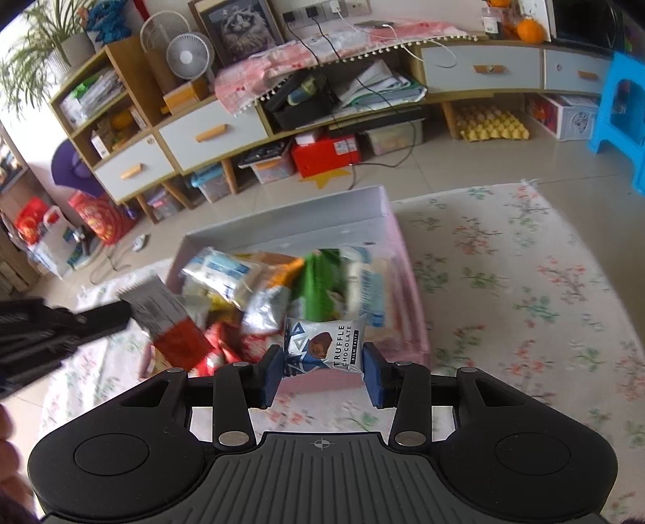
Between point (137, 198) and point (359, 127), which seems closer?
point (359, 127)

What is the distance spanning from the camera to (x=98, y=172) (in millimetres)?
916

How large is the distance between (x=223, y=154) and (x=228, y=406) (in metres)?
1.04

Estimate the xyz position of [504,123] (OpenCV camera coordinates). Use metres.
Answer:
(0.692, -0.594, 0.888)

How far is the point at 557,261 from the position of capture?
0.23 metres

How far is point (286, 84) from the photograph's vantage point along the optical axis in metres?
0.76

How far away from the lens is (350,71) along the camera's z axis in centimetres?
83.2

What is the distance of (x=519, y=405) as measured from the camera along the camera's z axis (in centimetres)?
6.1

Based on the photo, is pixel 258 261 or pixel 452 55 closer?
pixel 258 261

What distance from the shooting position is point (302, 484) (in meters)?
0.04

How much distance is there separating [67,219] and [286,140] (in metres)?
1.38

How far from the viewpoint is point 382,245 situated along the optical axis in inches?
12.04

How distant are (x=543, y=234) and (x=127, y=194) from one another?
52.48 inches

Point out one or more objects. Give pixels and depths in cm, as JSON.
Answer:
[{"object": "floral rug", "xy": [524, 282], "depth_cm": 22.9}, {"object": "pink box", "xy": [407, 282], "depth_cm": 22.6}, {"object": "truffle packet", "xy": [325, 346], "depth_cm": 13.5}]

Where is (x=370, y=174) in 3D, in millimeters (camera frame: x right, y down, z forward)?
(154, -340, 937)

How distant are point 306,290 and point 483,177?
810 millimetres

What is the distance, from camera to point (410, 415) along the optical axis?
65 millimetres

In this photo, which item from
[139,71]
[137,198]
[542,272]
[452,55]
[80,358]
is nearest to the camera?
[542,272]
